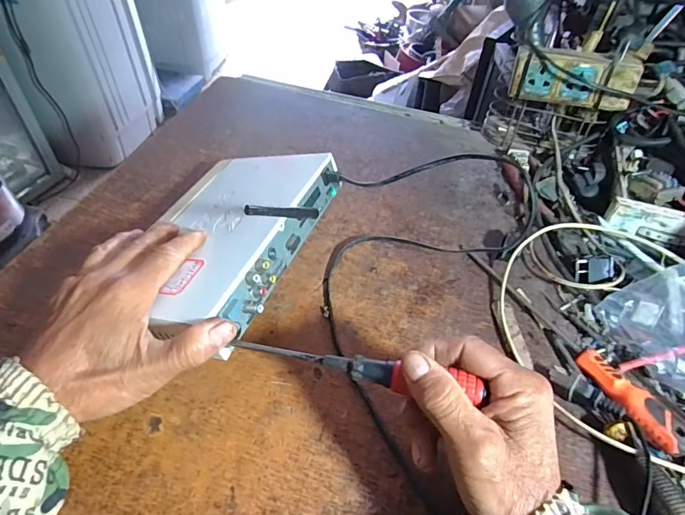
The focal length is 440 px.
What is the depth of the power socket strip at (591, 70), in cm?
51.5
